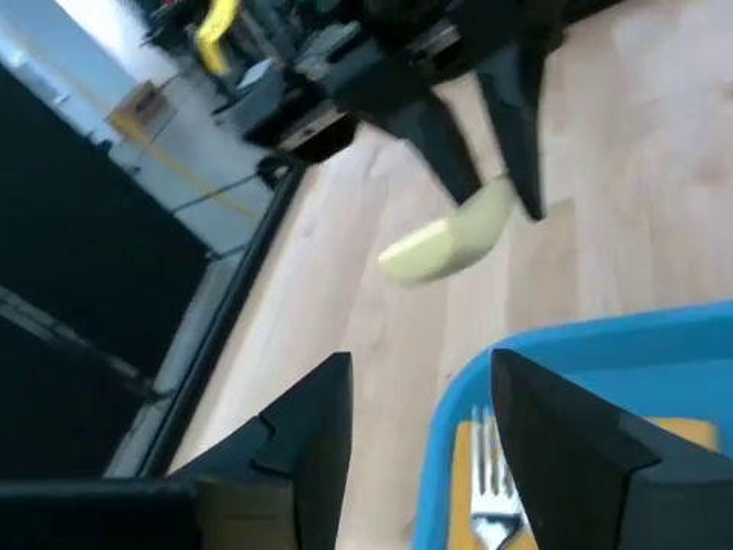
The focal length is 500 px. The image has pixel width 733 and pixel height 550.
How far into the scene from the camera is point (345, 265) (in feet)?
1.602

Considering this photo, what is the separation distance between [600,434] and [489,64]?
13.9 cm

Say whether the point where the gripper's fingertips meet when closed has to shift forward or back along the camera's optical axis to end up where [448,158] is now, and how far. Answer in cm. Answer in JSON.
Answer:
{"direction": "forward", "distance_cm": 6.9}

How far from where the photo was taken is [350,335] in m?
0.418

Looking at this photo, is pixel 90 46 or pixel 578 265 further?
pixel 90 46

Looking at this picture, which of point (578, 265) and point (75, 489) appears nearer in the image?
point (75, 489)

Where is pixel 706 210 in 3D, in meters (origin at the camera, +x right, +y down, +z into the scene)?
(0.212, -0.041, 0.305)

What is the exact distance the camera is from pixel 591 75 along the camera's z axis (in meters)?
0.467

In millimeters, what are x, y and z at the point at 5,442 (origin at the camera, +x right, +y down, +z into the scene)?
(-1265, 586, 1715)

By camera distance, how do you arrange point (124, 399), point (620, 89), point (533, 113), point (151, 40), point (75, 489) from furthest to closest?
1. point (151, 40)
2. point (124, 399)
3. point (620, 89)
4. point (533, 113)
5. point (75, 489)

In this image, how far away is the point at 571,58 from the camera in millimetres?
503

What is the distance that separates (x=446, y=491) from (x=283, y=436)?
222mm

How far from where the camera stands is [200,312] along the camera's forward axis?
260.9cm

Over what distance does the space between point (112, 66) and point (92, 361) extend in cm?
362.7

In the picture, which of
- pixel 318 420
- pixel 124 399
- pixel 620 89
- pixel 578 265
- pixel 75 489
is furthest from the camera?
pixel 124 399

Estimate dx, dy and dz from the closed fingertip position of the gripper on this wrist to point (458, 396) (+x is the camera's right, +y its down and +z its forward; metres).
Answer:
(0.044, 0.051, 0.181)

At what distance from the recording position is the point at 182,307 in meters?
2.612

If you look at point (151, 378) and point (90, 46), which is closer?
point (151, 378)

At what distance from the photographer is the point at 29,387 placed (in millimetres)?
1840

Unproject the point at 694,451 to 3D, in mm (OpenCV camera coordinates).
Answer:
(42, 22, 62)

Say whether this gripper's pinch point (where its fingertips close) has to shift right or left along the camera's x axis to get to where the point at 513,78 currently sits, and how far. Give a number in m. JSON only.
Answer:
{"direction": "right", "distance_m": 0.039}

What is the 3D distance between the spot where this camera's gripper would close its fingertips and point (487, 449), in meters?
0.173

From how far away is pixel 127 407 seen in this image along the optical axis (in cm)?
215.9

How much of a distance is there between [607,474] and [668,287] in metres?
0.268

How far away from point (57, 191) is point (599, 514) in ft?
8.428

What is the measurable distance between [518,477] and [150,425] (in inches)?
90.76

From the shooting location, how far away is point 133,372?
2.232 meters
